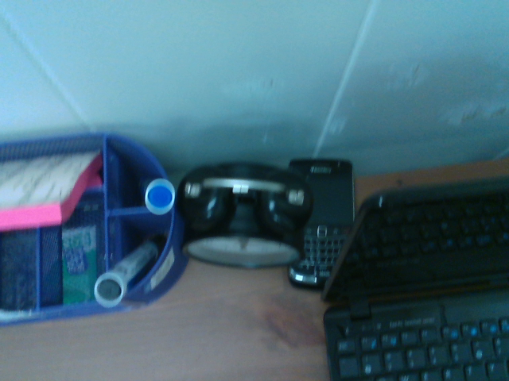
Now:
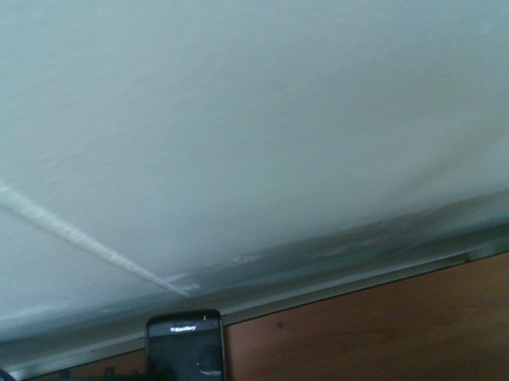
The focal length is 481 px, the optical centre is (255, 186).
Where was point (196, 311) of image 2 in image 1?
[331, 159]
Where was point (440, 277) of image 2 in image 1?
out of view
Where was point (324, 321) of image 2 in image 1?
[441, 183]
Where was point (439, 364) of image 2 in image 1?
out of view
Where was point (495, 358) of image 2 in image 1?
out of view
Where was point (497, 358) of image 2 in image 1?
out of view
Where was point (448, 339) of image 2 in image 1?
out of view
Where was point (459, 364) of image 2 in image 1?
out of view
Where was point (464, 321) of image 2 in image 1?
out of view
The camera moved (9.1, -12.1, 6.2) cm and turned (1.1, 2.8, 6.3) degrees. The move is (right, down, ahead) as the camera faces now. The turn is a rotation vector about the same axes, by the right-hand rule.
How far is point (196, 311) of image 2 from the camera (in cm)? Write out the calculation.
Match in image 1: (331, 159)
Lens distortion: small
Corrected for the turn = (331, 159) rotated by (-1.1, -2.8, -6.3) degrees = (304, 162)
Shift in y = 162 - 311 = -149 px
Pixels from centre = 162 - 186 = -24 px
Depth = (focal length * move down - pixels from centre * move ahead) / shift = (481 * (-12.1) - (-24) * 6.2) / (-149) = (-5820.1 - (-148.8)) / (-149) = -5671.3 / (-149) = 38.1 cm
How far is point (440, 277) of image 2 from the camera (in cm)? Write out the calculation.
Match in image 1: out of view, so can't triangulate
Depth by eye: about 40.5 cm
